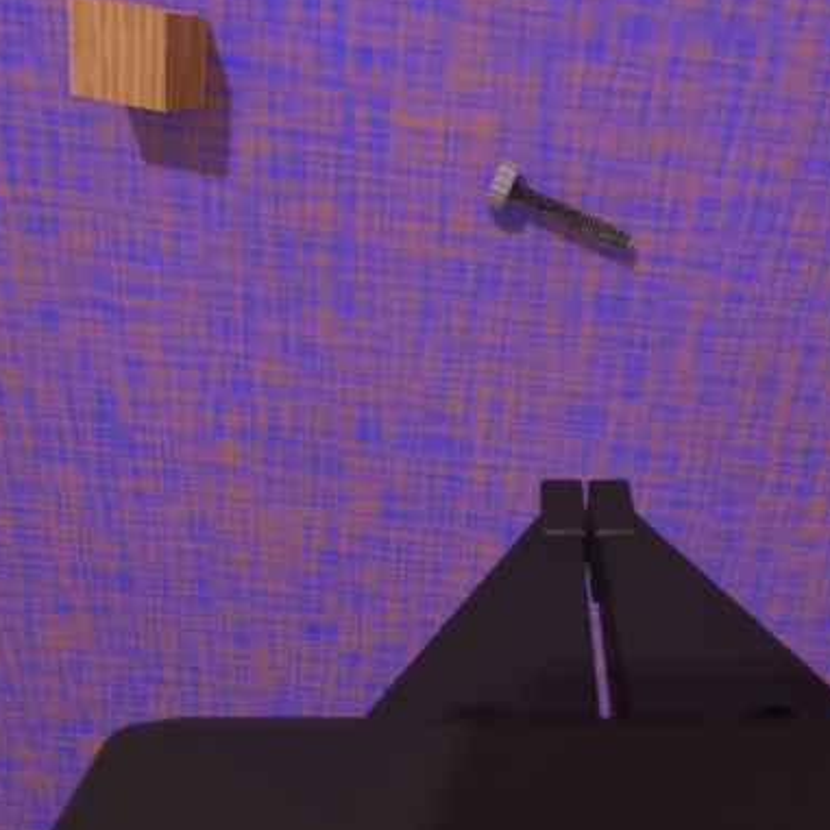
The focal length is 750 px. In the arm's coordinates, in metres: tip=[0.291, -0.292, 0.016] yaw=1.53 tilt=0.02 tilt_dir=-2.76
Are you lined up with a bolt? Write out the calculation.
Bolt: at (552, 208)
Going straight down, the gripper lands at: (567, 338)
Gap right in the image: about -0.006 m
Gap up in the image: about 0.044 m
Image right, in the arm's axes = (cos(yaw), sin(yaw)) = (cos(1.53), sin(1.53)) = (0.041, 0.999)
Image up, in the arm's axes = (-sin(yaw), cos(yaw)) = (-0.999, 0.041)
Move = gap right * image right + gap up * image up = -0.006 * (0.041, 0.999) + 0.044 * (-0.999, 0.041) = (-0.044, -0.004) m
Target = tip + move = (0.291, -0.292) + (-0.044, -0.004) = (0.247, -0.296) m
Length of the move = sqrt((-0.044)^2 + (-0.004)^2) = 0.044 m
Lined up (within 0.02 m)? 0.044 >= 0.02, so no
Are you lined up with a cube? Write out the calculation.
Cube: at (136, 53)
Going straight down, the gripper lands at: (567, 338)
Gap right in the image: about -0.111 m
Gap up in the image: about 0.086 m
Image right, in the arm's axes = (cos(yaw), sin(yaw)) = (cos(1.53), sin(1.53)) = (0.041, 0.999)
Image up, in the arm's axes = (-sin(yaw), cos(yaw)) = (-0.999, 0.041)
Move = gap right * image right + gap up * image up = -0.111 * (0.041, 0.999) + 0.086 * (-0.999, 0.041) = (-0.090, -0.107) m
Target = tip + move = (0.291, -0.292) + (-0.090, -0.107) = (0.201, -0.399) m
Length of the move = sqrt((-0.090)^2 + (-0.107)^2) = 0.140 m
Lined up (within 0.02 m)? 0.140 >= 0.02, so no
